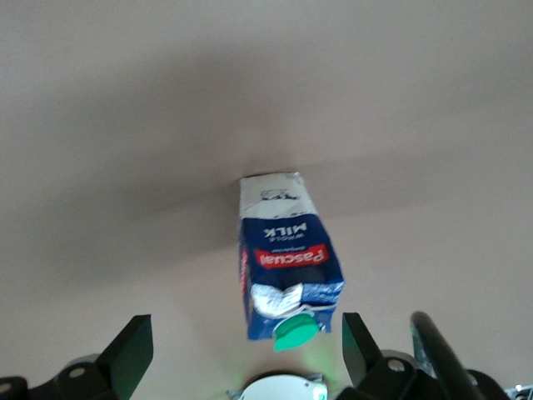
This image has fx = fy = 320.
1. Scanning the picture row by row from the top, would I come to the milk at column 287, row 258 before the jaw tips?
yes
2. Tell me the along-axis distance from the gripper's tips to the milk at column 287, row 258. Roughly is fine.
approx. 8 cm
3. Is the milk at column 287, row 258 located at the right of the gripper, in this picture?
yes
